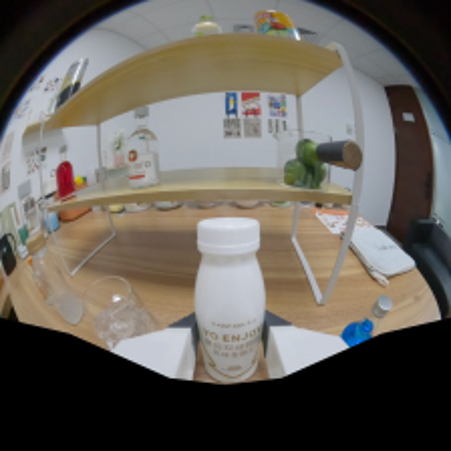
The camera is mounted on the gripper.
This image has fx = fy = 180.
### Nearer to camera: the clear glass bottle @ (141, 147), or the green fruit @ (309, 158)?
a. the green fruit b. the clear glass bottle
a.

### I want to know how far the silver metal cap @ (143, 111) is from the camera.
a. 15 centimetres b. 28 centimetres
a.

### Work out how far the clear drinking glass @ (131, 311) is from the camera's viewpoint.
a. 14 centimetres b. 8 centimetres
a.

